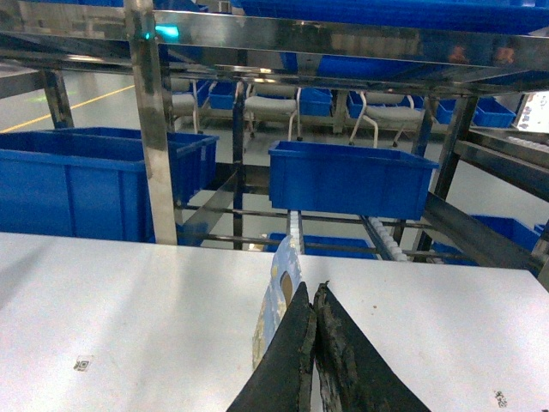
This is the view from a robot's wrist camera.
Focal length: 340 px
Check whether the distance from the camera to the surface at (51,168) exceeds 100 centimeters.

No

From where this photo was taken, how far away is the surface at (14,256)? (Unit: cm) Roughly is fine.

Approximately 54 centimeters.

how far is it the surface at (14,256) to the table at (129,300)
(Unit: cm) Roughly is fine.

Somewhere around 23 centimeters.

